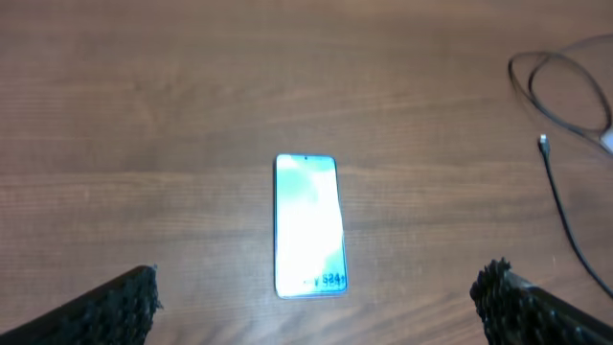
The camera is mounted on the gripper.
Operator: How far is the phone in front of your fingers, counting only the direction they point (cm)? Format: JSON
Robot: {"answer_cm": 20.3}
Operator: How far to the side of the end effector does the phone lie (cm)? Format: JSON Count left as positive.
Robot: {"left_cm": -0.3}
